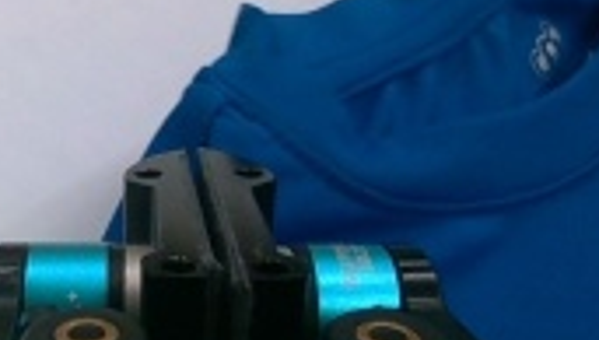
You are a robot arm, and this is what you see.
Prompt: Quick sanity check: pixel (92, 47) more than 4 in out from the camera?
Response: Yep.

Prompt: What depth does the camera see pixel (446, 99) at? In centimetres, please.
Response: 19.8 cm.

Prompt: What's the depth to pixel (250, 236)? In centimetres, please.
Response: 9.4 cm.

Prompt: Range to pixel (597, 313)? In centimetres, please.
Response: 18.2 cm.

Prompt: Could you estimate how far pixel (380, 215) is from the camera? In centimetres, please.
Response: 17.4 cm.

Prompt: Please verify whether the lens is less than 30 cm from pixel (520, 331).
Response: Yep.

